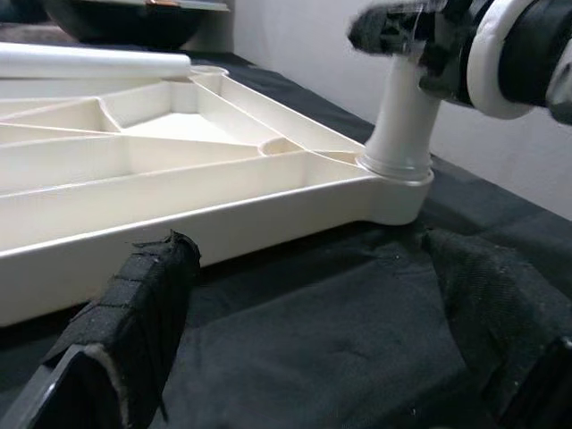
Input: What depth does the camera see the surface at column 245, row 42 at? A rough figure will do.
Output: 826 mm
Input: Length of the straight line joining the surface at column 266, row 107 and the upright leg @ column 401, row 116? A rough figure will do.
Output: 189 mm
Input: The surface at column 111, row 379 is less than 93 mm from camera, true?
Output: yes
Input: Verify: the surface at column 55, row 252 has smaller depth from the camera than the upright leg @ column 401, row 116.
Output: yes
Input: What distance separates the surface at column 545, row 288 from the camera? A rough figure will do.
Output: 67 mm
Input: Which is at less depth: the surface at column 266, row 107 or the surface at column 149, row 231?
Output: the surface at column 149, row 231
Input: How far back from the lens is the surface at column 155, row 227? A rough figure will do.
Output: 166 mm
